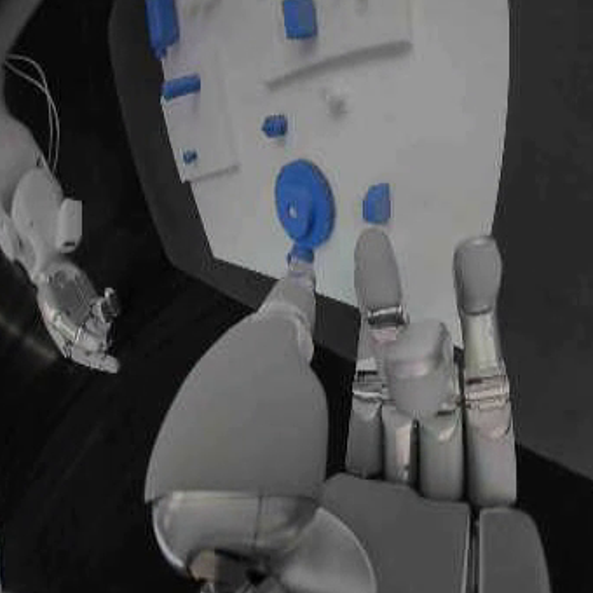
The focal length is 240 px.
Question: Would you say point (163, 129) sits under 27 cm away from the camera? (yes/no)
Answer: no

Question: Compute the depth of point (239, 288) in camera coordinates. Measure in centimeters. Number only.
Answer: 40.7

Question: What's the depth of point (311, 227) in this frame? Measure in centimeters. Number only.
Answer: 19.2

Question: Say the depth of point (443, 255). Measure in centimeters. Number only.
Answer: 13.9

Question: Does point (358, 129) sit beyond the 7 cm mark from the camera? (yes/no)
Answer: yes

